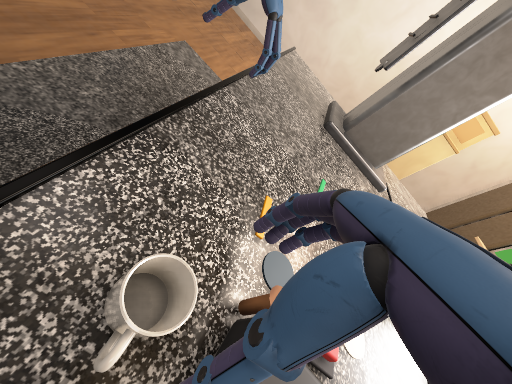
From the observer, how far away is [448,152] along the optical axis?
2839 mm

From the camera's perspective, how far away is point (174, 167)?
0.45 meters

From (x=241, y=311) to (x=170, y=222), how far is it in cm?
19.9

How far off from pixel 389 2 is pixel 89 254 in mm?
4461

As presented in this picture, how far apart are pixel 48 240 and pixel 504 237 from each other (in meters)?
4.91

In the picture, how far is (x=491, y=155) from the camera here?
12.436ft

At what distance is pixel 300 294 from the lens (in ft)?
0.28

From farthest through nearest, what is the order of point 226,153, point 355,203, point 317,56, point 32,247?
point 317,56 > point 226,153 > point 32,247 > point 355,203

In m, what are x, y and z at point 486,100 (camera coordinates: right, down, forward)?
(1.013, -0.402, 0.982)

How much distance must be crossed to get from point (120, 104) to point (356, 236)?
1.72 metres

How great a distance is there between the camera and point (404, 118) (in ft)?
3.68

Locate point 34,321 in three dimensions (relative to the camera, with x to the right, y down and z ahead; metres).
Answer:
(-0.235, 0.138, 0.237)

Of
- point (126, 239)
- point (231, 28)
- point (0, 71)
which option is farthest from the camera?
point (231, 28)

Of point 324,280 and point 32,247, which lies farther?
point 32,247

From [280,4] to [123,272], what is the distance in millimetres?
512

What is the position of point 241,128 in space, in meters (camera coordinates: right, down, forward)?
(-0.044, -0.191, 0.671)

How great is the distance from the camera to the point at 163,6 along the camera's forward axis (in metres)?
2.35

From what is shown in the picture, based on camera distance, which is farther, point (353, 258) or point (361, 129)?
point (361, 129)

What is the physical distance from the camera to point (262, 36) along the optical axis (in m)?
3.86

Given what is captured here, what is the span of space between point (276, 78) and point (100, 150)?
92.6cm

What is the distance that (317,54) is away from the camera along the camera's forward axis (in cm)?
375.6

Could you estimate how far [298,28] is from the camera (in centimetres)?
363.5

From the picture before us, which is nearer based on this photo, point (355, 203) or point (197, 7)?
point (355, 203)
